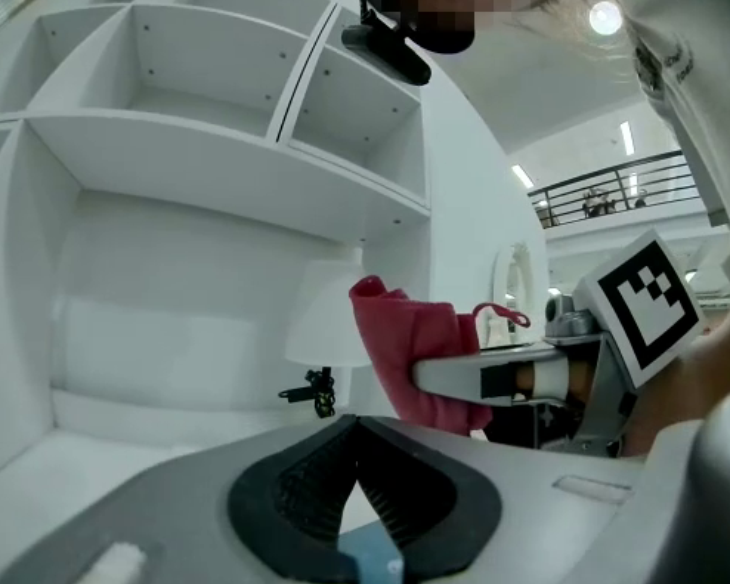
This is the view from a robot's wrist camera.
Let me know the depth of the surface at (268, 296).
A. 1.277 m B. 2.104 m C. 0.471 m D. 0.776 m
C.
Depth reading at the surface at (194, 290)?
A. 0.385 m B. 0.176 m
A.
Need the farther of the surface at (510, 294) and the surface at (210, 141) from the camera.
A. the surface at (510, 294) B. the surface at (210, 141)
A.
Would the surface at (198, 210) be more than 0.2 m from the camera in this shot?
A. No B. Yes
B.
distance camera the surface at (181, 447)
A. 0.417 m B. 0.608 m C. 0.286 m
C.
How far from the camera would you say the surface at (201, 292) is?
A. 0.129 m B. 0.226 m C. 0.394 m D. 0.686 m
C.
